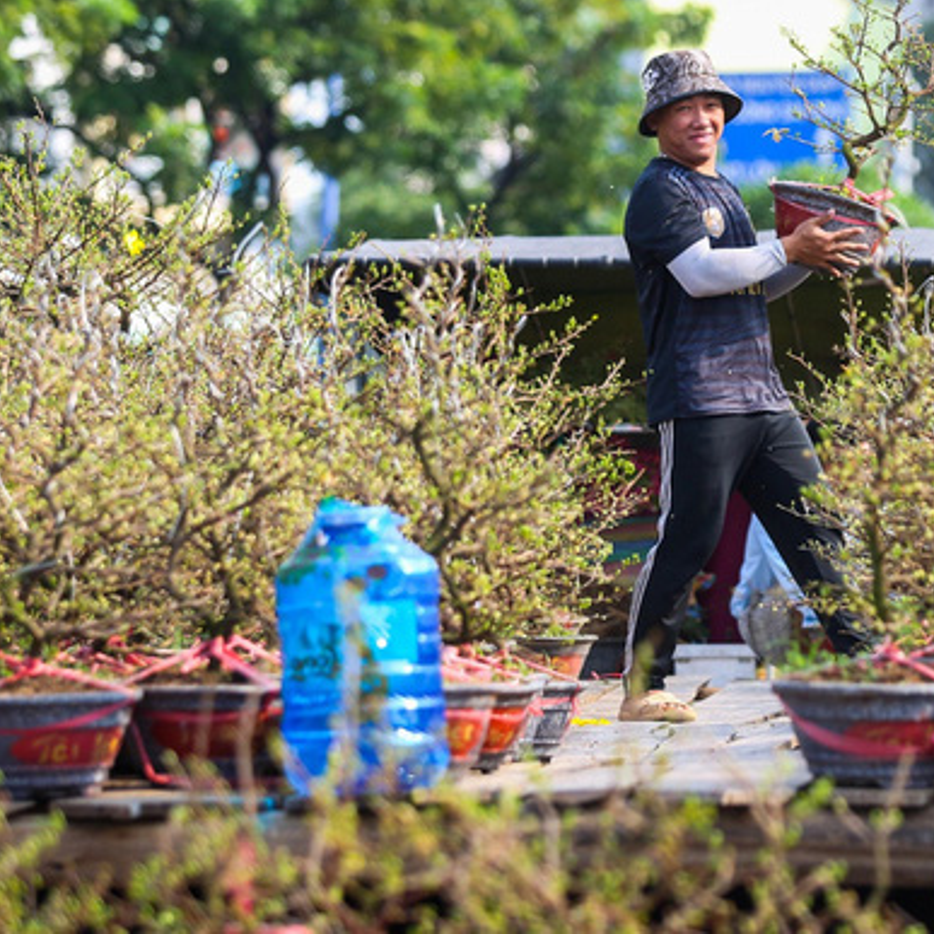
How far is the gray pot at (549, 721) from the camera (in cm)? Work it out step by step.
Endpoints: (565, 680), (535, 759)
Actual size ~ 22.5 cm
Apparent size = sqrt((565 - 535)**2 + (759 - 680)**2) = 85 px
Focal length ~ 4660 px
Distance from the camera = focal length * actual size / apparent size = 4660 * 22.5 / 85 = 1233.5 cm
